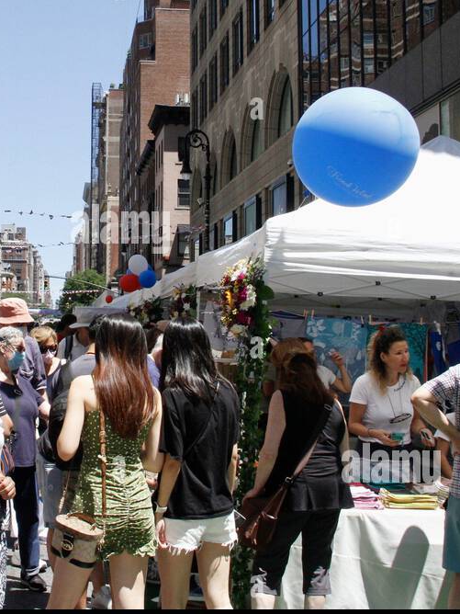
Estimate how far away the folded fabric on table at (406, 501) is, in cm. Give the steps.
Edge pixels: (380, 498), (441, 504)
Actual size ≈ 42.8 cm
Apparent size = sqrt((441 - 380)^2 + (504 - 498)^2) = 61 px
Focal length ≈ 770 px
Distance = focal length * actual size / apparent size = 770 * 42.8 / 61 = 540.3 cm
